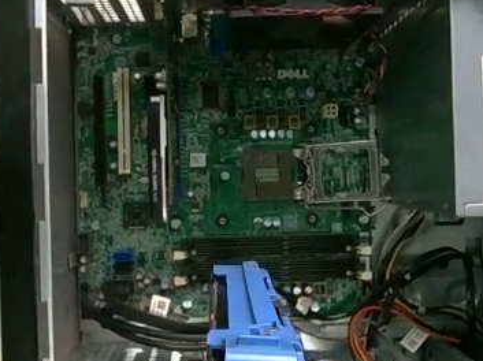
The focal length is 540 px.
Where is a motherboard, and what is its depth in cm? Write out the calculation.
Pixel: (222, 155)
Endpoints: (76, 171), (379, 166)
Size in the image = √((379 − 76)² + (171 − 166)²) = 303 px
True size ≈ 24.6 cm
Depth = focal length × true size ÷ size in the image = 540 × 24.6 ÷ 303 = 43.8 cm
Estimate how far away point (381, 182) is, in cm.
42.5
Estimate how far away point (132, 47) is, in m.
0.45
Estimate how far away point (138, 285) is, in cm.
43.8
